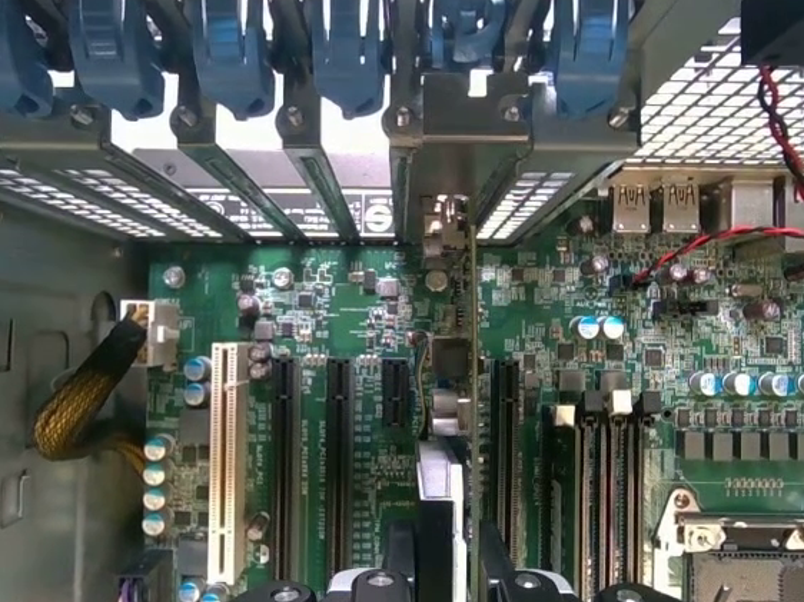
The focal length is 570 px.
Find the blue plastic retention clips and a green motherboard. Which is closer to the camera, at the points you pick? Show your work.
Blue plastic retention clips: at (233, 43), depth ≈ 9.1 cm
Green motherboard: at (628, 345), depth ≈ 21.3 cm
Depths: 9.1 < 21.3
Answer: blue plastic retention clips
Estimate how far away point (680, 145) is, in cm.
16.3
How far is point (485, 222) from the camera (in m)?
0.17
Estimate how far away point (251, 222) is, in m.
0.19
